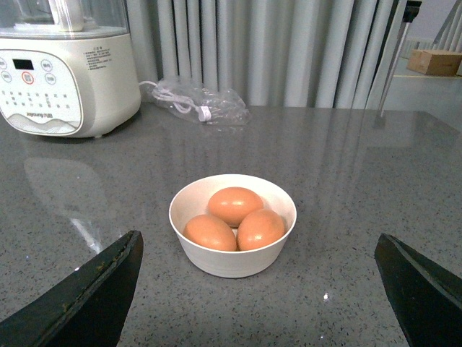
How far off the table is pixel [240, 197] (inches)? Roughly 1.7 inches.
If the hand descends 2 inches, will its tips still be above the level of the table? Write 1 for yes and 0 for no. 1.
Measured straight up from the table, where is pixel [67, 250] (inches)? Roughly 0.0 inches.
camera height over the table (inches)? Roughly 8.4 inches.
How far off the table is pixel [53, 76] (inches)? Roughly 4.6 inches.
